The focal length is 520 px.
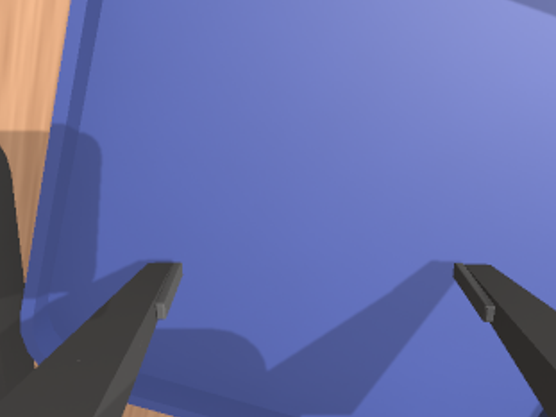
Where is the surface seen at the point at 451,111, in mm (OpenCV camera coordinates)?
(45, -25, 139)

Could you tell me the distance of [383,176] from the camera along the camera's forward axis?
0.146 m

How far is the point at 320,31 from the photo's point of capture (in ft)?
0.436

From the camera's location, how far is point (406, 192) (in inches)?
5.80

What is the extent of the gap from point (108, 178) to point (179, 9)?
0.050 m

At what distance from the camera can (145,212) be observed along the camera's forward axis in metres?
0.151

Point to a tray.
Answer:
[362, 165]

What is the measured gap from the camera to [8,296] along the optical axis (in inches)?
6.02

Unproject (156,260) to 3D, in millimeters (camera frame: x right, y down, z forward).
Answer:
(-36, 16, 156)

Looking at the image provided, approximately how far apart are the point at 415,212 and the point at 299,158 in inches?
1.44

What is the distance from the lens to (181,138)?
0.469ft

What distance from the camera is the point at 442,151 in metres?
0.143

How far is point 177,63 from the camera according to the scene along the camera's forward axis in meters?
0.136
